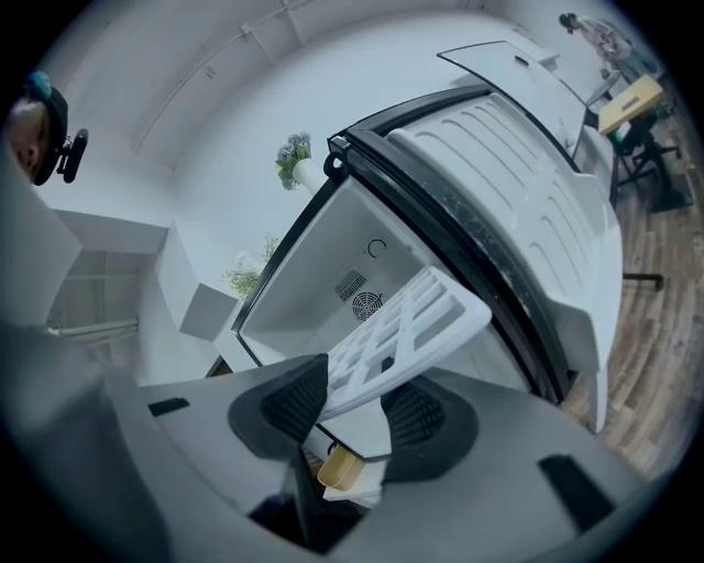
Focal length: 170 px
Query: If I'm looking through this camera, how far away is the spot at column 431, row 357, in millimeters? Roughly is fine. Say it as you would aloud.
Result: Sixty-eight millimetres
Query: Tell me: the spot at column 502, row 265 or the spot at column 222, row 339, which is nearer the camera?
Result: The spot at column 502, row 265
Query: Depth to the spot at column 397, row 246, please. I need it in millimeters. Roughly is fine. Say it as you would aloud.
Result: Three hundred seventy-one millimetres
Query: Distance of the spot at column 490, row 233 from the lens, in millimeters? Roughly is fine. Say it as you would aloud.
Result: One hundred thirteen millimetres
Query: Pick the nearer of the spot at column 377, row 232 and the spot at column 328, row 192.
Result: The spot at column 328, row 192
